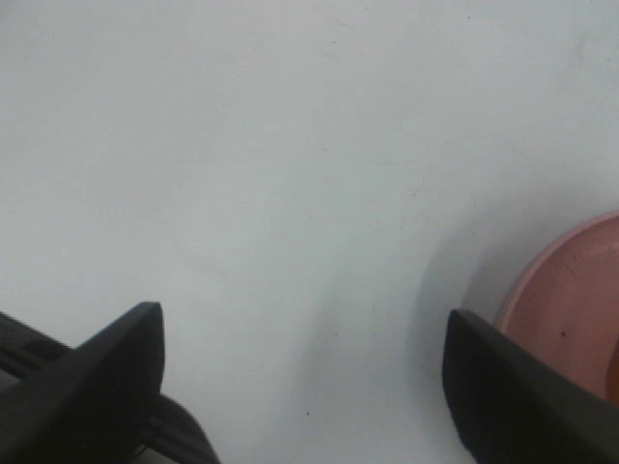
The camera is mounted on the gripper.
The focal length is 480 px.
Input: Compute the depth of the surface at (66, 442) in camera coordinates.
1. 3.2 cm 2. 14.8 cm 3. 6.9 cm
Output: 3
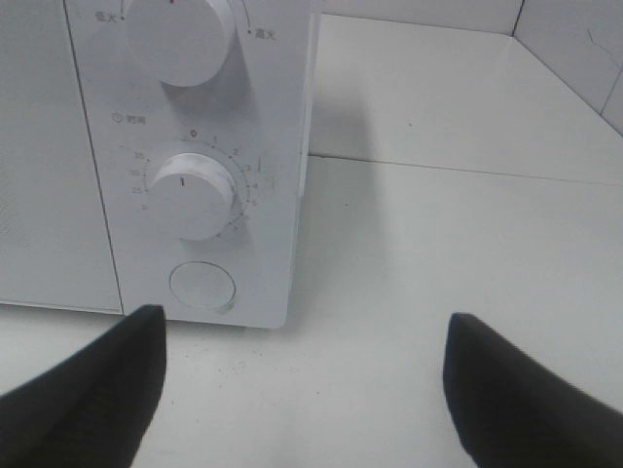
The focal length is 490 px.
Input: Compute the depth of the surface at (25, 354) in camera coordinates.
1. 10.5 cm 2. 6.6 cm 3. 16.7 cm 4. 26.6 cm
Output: 4
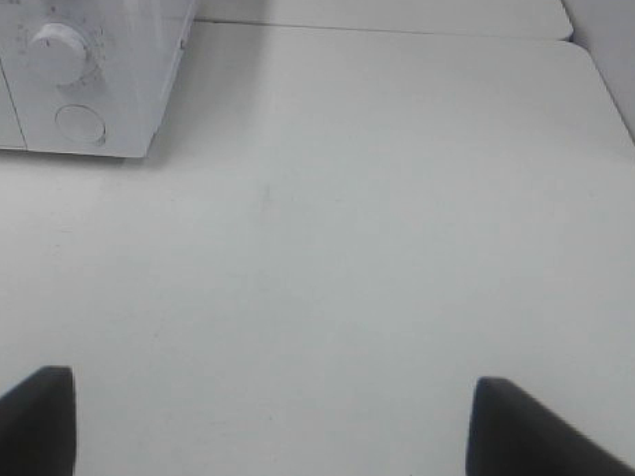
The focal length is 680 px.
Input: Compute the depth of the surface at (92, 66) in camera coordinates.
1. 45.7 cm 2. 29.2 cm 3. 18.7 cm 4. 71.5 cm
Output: 1
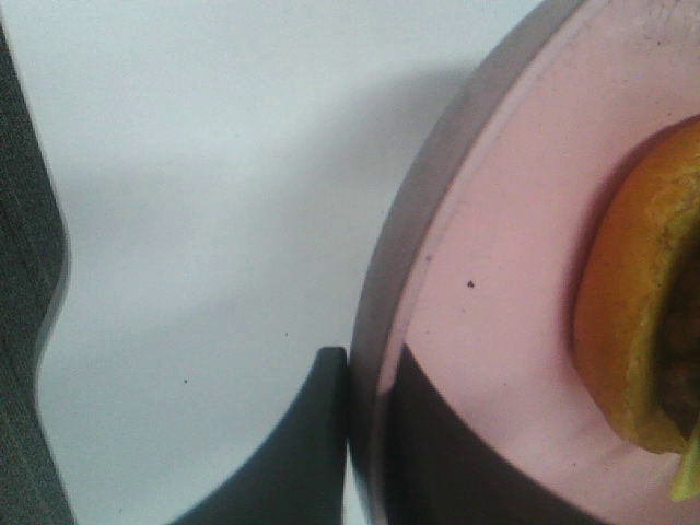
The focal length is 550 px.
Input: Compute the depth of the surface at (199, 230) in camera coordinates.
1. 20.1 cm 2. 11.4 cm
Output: 1
